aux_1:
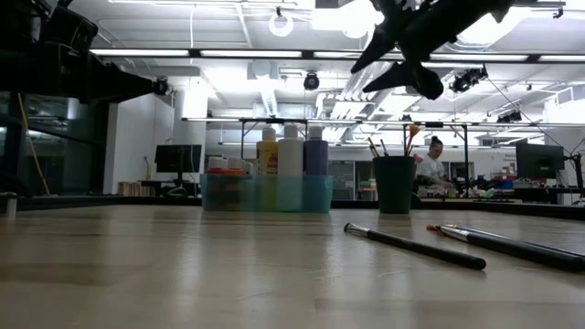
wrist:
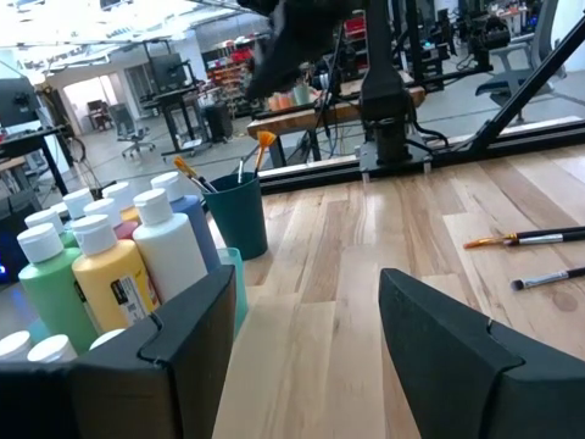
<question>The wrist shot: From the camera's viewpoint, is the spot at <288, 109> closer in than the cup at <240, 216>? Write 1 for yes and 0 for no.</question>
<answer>0</answer>
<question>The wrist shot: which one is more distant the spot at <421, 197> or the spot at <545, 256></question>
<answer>the spot at <421, 197></answer>
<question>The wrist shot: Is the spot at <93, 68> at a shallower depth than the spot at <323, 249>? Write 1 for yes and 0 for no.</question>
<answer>0</answer>
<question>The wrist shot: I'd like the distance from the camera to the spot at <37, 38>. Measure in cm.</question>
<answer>378.2 cm</answer>
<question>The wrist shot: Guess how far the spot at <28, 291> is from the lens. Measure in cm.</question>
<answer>28.2 cm</answer>
